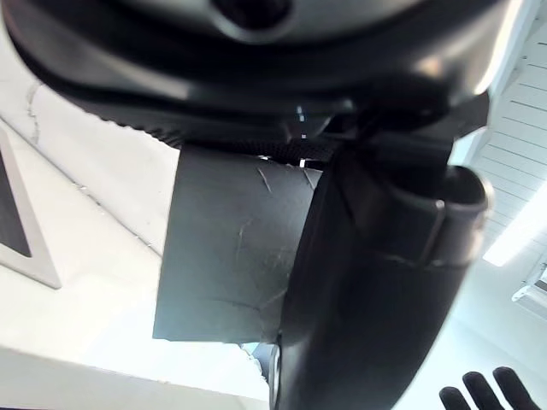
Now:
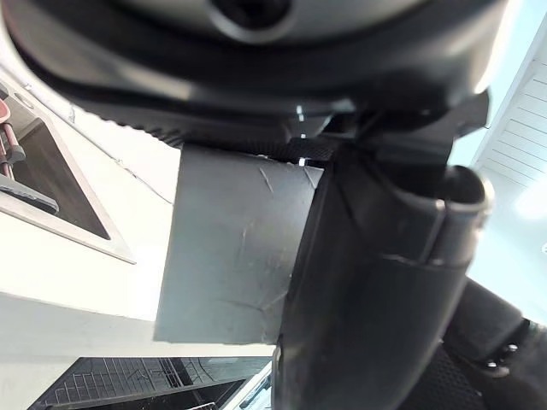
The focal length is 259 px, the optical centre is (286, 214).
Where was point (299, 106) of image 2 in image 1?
on the gripper
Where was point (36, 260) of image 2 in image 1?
out of view
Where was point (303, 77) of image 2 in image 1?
on the gripper
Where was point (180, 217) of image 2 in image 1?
moved
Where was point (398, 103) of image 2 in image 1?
on the gripper
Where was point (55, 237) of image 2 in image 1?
out of view
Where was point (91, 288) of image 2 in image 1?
out of view
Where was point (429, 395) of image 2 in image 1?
out of view
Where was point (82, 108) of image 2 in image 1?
on the gripper
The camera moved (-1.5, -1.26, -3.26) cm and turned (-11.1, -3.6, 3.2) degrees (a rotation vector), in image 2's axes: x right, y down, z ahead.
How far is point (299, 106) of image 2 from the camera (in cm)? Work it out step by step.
In image 1: it moves with the camera, so can't triangulate
Depth ≈ 5.0 cm
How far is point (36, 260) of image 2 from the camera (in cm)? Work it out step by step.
In image 1: out of view, so can't triangulate
Depth ≈ 17.2 cm
